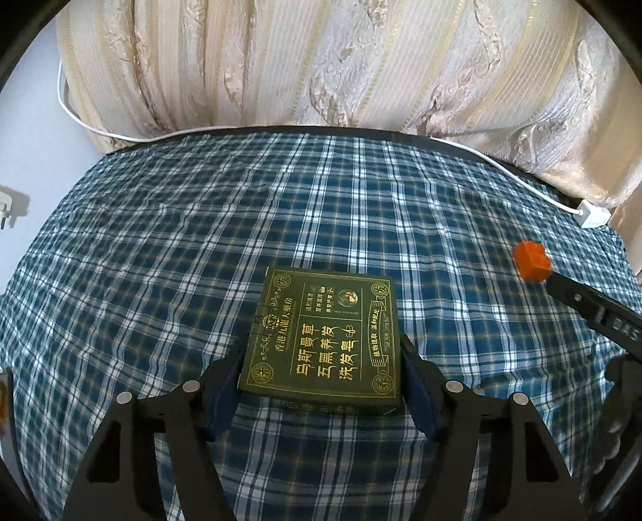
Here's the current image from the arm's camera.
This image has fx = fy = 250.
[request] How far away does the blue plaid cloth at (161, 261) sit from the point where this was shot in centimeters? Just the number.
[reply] 17.0
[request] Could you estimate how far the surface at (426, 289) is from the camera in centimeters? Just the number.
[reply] 15.9
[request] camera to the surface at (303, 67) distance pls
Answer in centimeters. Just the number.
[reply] 24.9
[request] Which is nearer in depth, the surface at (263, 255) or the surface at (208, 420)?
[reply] surface at (208, 420)
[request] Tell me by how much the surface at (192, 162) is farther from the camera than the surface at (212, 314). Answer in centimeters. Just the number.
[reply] 12.2
